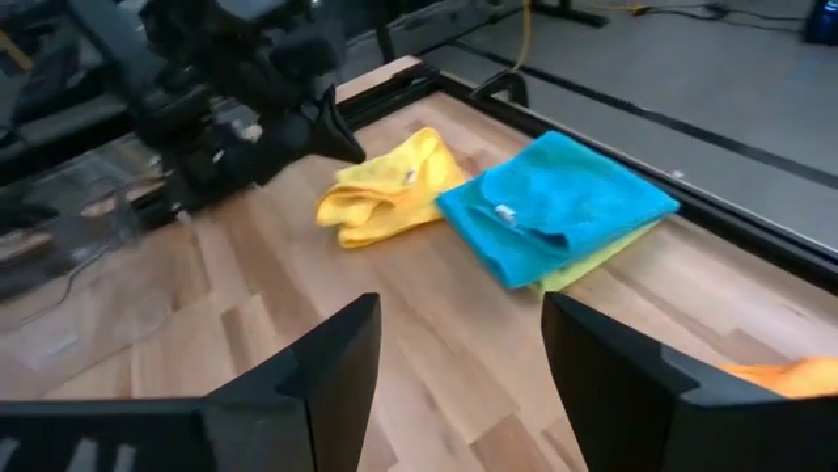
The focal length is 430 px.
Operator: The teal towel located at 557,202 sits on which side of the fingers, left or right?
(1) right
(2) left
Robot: (1) right
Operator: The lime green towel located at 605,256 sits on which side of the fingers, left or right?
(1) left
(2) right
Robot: (2) right
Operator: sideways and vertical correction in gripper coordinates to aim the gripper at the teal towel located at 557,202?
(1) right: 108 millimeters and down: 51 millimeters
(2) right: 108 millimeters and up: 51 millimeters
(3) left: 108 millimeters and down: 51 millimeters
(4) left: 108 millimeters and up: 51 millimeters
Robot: (1) right: 108 millimeters and down: 51 millimeters
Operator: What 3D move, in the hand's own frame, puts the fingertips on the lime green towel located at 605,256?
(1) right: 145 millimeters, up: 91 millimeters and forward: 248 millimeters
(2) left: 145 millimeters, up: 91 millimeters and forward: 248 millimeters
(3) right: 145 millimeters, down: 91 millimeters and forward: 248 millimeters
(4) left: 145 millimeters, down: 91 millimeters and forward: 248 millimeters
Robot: (3) right: 145 millimeters, down: 91 millimeters and forward: 248 millimeters
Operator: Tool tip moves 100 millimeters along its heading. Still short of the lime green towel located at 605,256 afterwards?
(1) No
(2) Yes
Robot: (2) Yes
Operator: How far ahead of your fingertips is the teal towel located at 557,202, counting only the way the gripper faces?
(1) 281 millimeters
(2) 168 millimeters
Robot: (1) 281 millimeters
